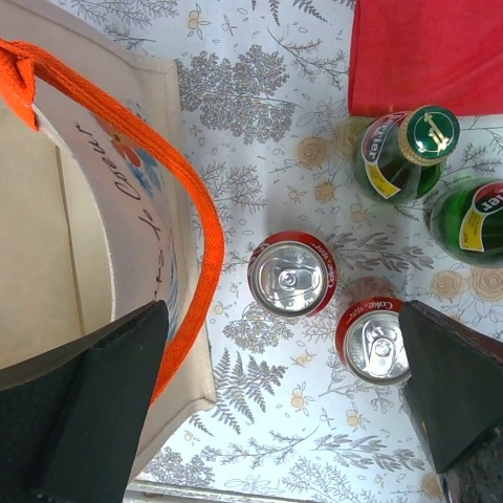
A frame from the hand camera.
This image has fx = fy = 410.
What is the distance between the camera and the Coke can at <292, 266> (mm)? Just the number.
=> 283
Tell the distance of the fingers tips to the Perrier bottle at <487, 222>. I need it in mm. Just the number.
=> 169
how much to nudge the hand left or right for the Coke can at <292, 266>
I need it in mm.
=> 5 to the right
